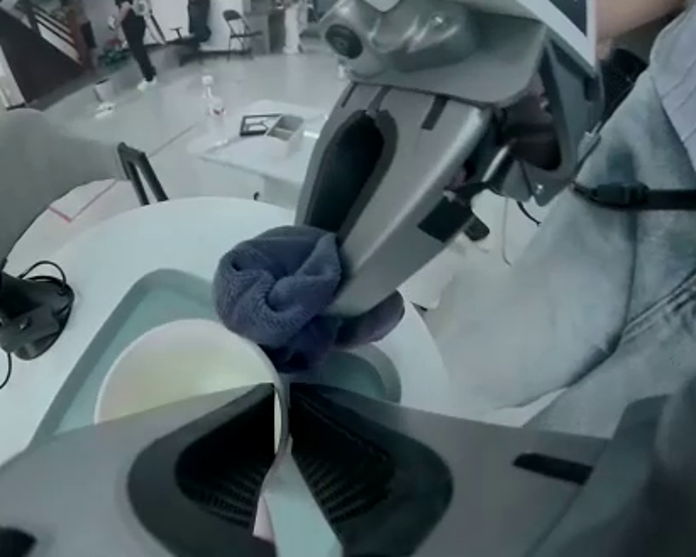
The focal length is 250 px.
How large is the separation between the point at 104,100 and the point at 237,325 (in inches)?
163.08

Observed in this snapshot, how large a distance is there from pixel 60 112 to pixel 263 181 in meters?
3.809

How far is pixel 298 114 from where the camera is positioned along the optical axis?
88.3 cm

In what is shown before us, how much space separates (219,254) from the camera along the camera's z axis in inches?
9.02

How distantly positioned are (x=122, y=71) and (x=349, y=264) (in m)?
4.474

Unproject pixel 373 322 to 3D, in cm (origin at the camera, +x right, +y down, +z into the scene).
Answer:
(1.4, 2.4, 14.1)

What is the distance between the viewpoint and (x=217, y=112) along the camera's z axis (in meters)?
0.632

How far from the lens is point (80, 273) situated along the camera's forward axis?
184 mm

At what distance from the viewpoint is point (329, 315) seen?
0.381 ft

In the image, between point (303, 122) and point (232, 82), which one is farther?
point (232, 82)

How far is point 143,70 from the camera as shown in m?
2.152

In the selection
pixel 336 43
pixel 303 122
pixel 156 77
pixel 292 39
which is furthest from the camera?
pixel 292 39

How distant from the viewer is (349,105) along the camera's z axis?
0.369ft

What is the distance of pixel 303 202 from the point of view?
13.4 centimetres

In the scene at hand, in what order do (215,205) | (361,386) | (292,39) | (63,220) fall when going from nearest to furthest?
(361,386) → (215,205) → (63,220) → (292,39)

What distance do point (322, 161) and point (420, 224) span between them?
6.7 cm

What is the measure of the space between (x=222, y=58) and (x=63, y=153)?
4227 millimetres

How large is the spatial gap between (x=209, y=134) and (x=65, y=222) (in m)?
1.189

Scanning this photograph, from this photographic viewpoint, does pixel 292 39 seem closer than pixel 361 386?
No

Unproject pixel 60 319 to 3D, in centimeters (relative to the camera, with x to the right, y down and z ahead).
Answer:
(-26.6, 4.6, 14.6)

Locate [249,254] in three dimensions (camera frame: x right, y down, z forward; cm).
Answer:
(-3.5, -0.8, 8.7)

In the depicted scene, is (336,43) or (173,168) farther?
(173,168)

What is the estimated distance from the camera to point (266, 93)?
212.9 cm
